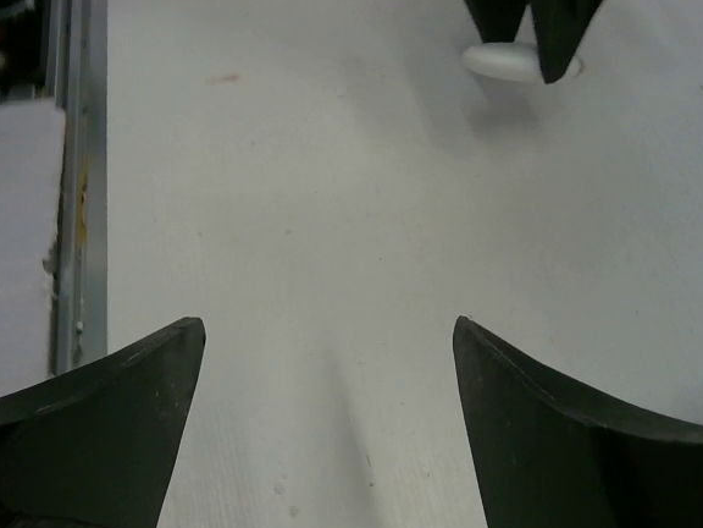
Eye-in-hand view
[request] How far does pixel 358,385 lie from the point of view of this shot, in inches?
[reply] about 12.2 inches
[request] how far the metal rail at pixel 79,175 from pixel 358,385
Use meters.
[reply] about 0.281 meters
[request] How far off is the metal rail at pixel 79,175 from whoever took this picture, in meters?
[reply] about 0.386 meters
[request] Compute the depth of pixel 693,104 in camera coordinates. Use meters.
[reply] about 0.434 meters
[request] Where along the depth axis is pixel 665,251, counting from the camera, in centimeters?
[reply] about 36.4 centimeters
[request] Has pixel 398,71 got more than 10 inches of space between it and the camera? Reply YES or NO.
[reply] YES
